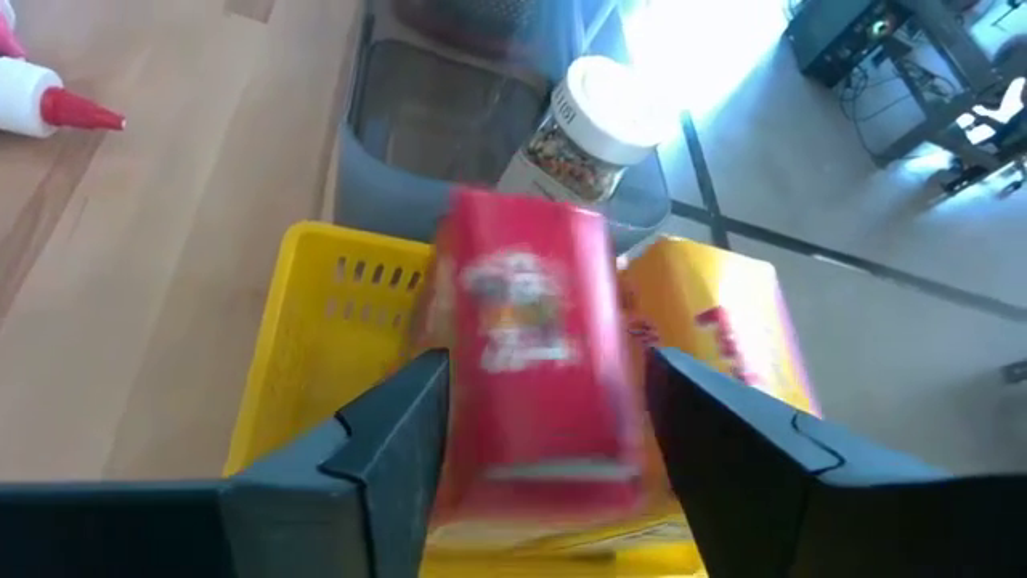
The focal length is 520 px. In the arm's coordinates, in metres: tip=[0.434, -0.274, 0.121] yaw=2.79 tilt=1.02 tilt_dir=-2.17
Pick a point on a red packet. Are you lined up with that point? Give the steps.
Red packet: pixel (530, 362)
Where the gripper would land if lowered vertically: (560, 373)
Error right in the picture ≈ -0.009 m
Error up in the picture ≈ 0.000 m
Picture right, in the arm's axes = (cos(yaw), sin(yaw)) = (cos(2.79), sin(2.79)) = (-0.939, 0.344)
Picture up, in the arm's axes = (-sin(yaw), cos(yaw)) = (-0.344, -0.939)
Move = error right × picture right + error up × picture up = -0.009 × (-0.939, 0.344) + 0.000 × (-0.344, -0.939) = (0.008, -0.003) m
New position = tip + move = (0.434, -0.274) + (0.008, -0.003) = (0.442, -0.277) m
Length of the move = √(0.008² + (-0.003)²) = 0.009 m
Lined up (within 0.02 m)? 0.009 < 0.02, so yes
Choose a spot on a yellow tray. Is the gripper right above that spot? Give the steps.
Yellow tray: pixel (313, 328)
Where the gripper would land if lowered vertically: (560, 373)
Error right in the picture ≈ -0.053 m
Error up in the picture ≈ 0.059 m
Picture right, in the arm's axes = (cos(yaw), sin(yaw)) = (cos(2.79), sin(2.79)) = (-0.939, 0.344)
Picture up, in the arm's axes = (-sin(yaw), cos(yaw)) = (-0.344, -0.939)
Move = error right × picture right + error up × picture up = -0.053 × (-0.939, 0.344) + 0.059 × (-0.344, -0.939) = (0.029, -0.074) m
New position = tip + move = (0.434, -0.274) + (0.029, -0.074) = (0.463, -0.348) m
Length of the move = √(0.029² + (-0.074)²) = 0.079 m
Lined up (within 0.02 m)? 0.079 ≥ 0.02, so no
